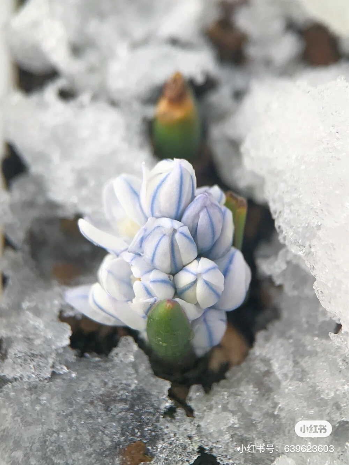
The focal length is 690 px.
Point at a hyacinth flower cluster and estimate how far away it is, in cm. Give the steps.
Location: (165, 260)
Edges: (155, 166), (176, 355)
Span in pixels = sqrt((176 - 155)^2 + (355 - 166)^2) = 190 px
Actual span: about 4.2 cm
Distance from the camera = focal length * actual span / span in pixels = 690 * 4.2 / 190 = 15.3 cm
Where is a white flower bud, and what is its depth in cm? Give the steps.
Location: (164, 244)
Edges: (135, 235), (196, 255)
Span in pixels = sqrt((196 - 135)^2 + (255 - 235)^2) = 64 px
Actual span: about 1.4 cm
Distance from the camera = focal length * actual span / span in pixels = 690 * 1.4 / 64 = 15.1 cm
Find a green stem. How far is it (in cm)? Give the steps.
Location: (237, 216)
Edges: (233, 192), (240, 249)
Span in pixels = sqrt((240 - 233)^2 + (249 - 192)^2) = 57 px
Actual span: about 1.4 cm
Distance from the camera = focal length * actual span / span in pixels = 690 * 1.4 / 57 = 16.9 cm
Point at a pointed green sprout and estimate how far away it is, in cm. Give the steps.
Location: (177, 122)
Edges: (177, 72), (177, 157)
Span in pixels = 157 - 72 = 85 px
Actual span: about 2.4 cm
Distance from the camera = focal length * actual span / span in pixels = 690 * 2.4 / 85 = 19.5 cm
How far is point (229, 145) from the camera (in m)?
0.216
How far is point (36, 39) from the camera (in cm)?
22.3
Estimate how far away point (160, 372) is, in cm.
16.6
